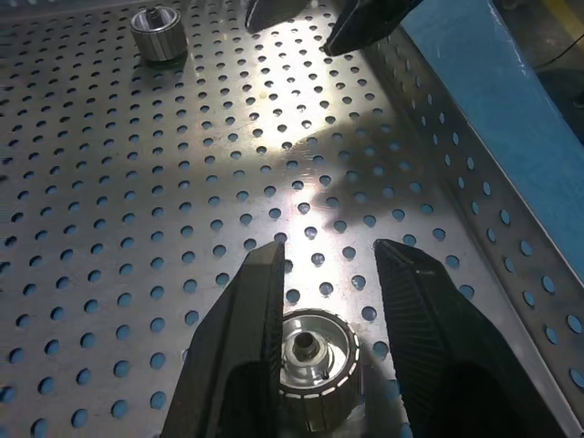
Looking at this photo, is the point at column 507, row 349 farther from the camera than the point at column 295, row 128?

no

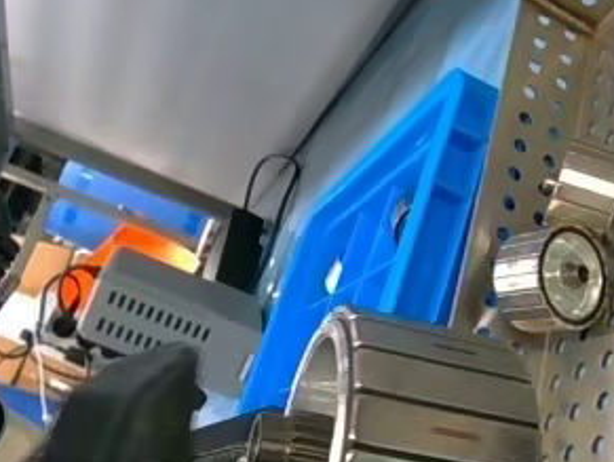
Looking at this photo, is the point at column 283, row 155 farther from the camera than the point at column 102, row 456?

yes

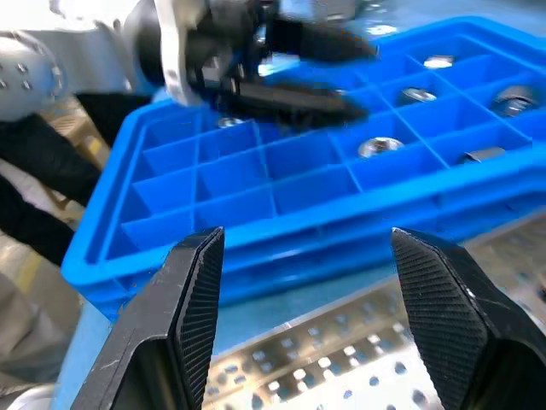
Looking at this photo, is the point at column 348, row 195 farther from the camera than the point at column 159, row 39?

yes

